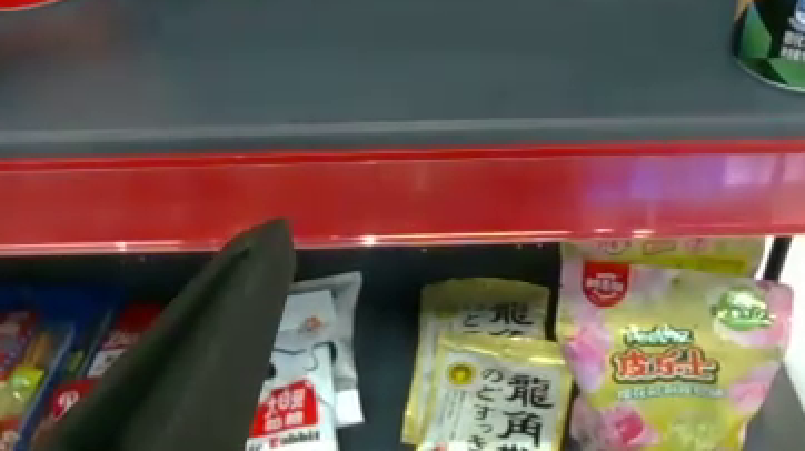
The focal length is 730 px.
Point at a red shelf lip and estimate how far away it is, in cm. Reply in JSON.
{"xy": [127, 203], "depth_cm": 29.9}
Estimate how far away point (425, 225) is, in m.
0.303
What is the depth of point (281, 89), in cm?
31.8
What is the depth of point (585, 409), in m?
0.620
